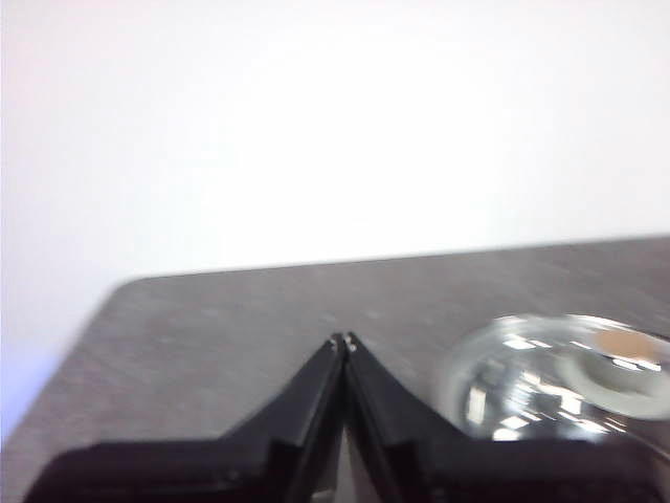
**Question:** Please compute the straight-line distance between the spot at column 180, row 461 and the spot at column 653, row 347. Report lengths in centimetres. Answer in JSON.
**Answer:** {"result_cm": 32.5}

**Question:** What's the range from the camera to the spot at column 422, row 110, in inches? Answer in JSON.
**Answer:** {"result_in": 30.9}

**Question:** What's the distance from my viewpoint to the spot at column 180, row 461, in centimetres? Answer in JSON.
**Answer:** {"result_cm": 5.4}

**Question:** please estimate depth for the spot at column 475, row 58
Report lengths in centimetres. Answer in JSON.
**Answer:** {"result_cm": 75.5}

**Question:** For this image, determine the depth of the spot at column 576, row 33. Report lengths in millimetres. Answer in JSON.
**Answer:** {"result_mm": 753}

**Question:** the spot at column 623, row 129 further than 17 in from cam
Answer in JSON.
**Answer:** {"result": true}

